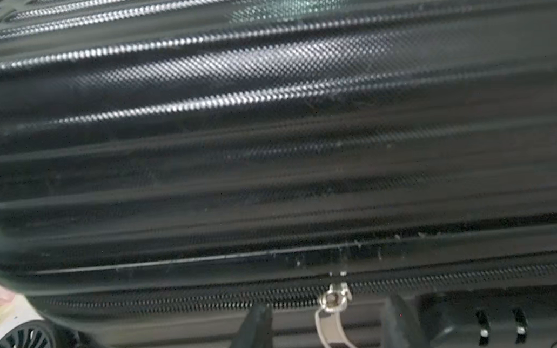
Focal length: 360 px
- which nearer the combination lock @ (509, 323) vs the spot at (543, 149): spot at (543, 149)
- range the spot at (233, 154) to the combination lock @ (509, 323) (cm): 14
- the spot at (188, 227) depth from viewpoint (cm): 15
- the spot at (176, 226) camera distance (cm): 15
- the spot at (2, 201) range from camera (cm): 15
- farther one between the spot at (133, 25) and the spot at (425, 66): spot at (133, 25)
